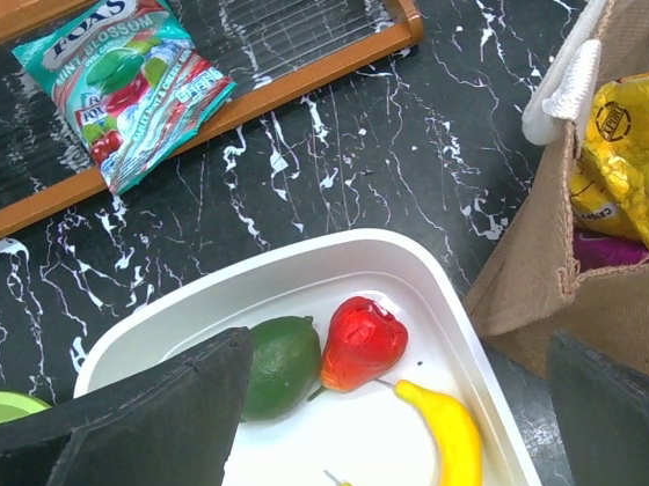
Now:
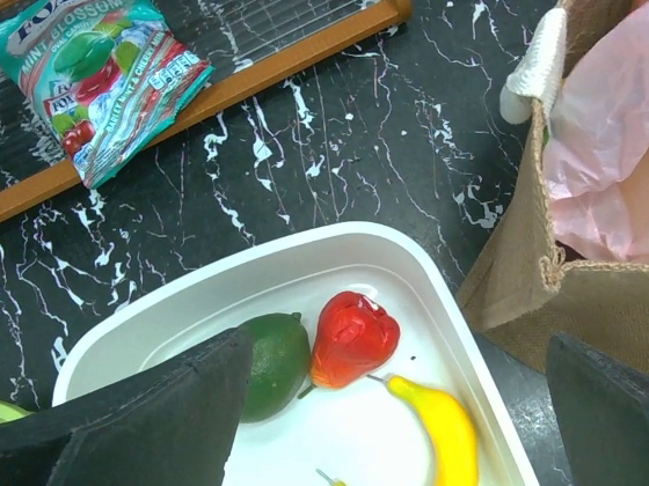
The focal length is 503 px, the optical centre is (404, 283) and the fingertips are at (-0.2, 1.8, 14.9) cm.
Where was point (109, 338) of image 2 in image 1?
[126, 339]
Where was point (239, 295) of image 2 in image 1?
[253, 299]
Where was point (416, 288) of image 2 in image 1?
[425, 295]
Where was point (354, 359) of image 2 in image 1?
[363, 361]
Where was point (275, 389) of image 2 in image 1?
[287, 388]
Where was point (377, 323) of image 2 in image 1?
[386, 327]
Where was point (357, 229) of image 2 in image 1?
[369, 236]
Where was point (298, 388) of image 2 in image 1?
[308, 390]
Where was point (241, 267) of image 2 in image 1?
[254, 271]
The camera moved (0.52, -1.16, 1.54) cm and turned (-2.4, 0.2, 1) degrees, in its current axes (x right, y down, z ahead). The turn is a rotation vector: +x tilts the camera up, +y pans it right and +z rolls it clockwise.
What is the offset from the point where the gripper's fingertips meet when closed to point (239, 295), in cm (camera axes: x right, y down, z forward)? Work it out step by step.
Same point in image 1: (253, 299)
Lens distortion: small, but the shift is too small to rely on once the turn is undone
Depth ≈ 38.0 cm
Right of the camera ≈ -12.6 cm
Down from the camera ≈ 1.0 cm
Offset = (right, down, depth) - fingertips = (-12.6, 1.0, 38.0) - (-0.2, 1.8, 14.9) = (-12.4, -0.8, 23.1) cm
If I closed now, would that point be between the fingertips? no
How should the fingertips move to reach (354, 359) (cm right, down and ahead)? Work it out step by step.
Same point in image 1: (363, 361)
Lens distortion: small
Without the rotation = (363, 361) rotated by (2.4, -0.2, -1) degrees = (363, 340)
Shift in y = 340 - 359 = -19 px
Pixels from centre = 340 - 283 = 57 px
Depth = (focal length × move down - pixels from centre × move ahead) / shift = (503 × (-1.16) - 57 × 1.54) / (-19) = (-583.48 - 87.78) / (-19) = -671.26 / (-19) = 35.3 cm
Right of the camera = (x - centre x) × depth / focal length = (354 - 404) × 35.3 / 503 = -3.5 cm
Down from the camera = (y - centre y) × depth / focal length = (359 - 283) × 35.3 / 503 = 5.3 cm
Offset = (right, down, depth) - fingertips = (-3.5, 5.3, 35.3) - (-0.2, 1.8, 14.9) = (-3.3, 3.5, 20.4) cm
If I closed now, would that point be between the fingertips? no
